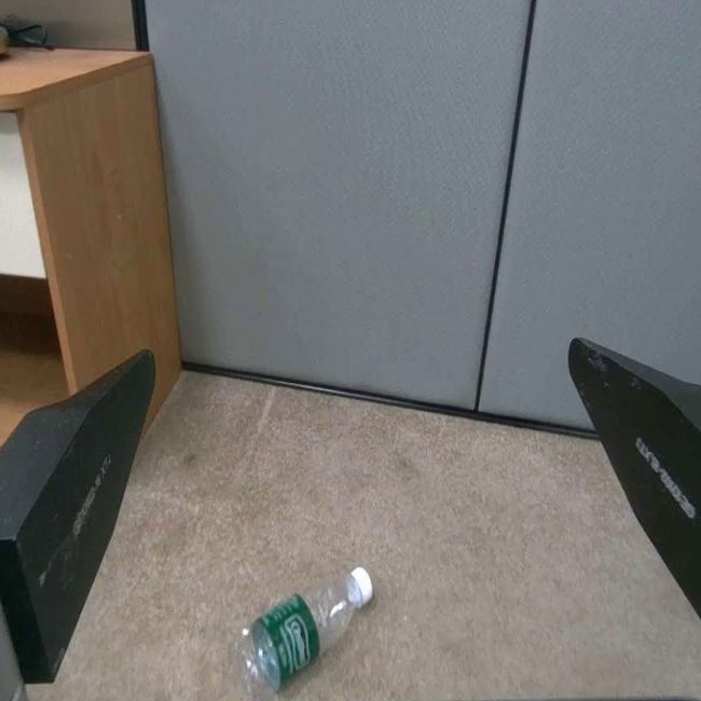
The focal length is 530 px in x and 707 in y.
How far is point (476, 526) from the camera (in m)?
0.736
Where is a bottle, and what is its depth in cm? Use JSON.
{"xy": [301, 631], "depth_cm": 56.4}
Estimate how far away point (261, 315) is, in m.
0.923
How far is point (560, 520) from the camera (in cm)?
74.6
